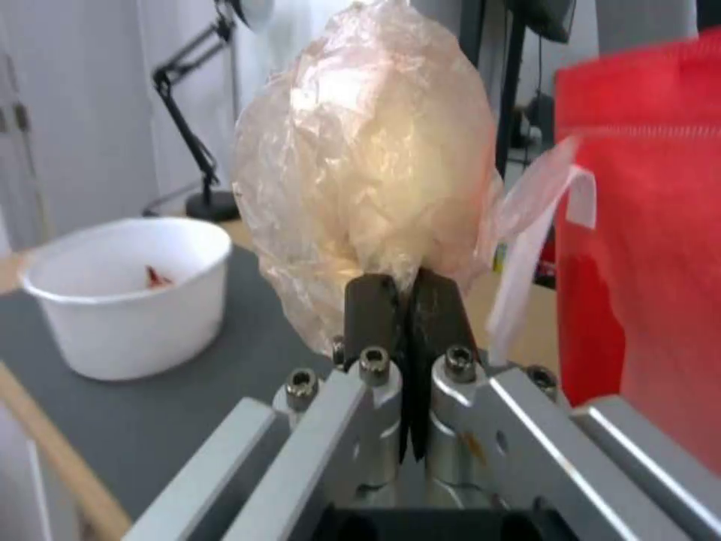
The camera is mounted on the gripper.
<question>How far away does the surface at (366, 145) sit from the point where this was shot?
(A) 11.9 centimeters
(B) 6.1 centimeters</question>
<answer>(A) 11.9 centimeters</answer>
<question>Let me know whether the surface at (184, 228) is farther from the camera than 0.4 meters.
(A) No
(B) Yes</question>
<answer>(B) Yes</answer>
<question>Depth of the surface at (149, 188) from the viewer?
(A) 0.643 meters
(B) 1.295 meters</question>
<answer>(B) 1.295 meters</answer>
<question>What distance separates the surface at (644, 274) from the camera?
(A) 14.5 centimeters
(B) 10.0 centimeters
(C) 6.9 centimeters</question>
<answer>(A) 14.5 centimeters</answer>
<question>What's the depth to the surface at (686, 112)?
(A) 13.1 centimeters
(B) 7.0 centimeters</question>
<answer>(A) 13.1 centimeters</answer>
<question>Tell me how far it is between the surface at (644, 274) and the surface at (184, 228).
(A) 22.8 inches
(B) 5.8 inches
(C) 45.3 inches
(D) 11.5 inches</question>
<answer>(A) 22.8 inches</answer>
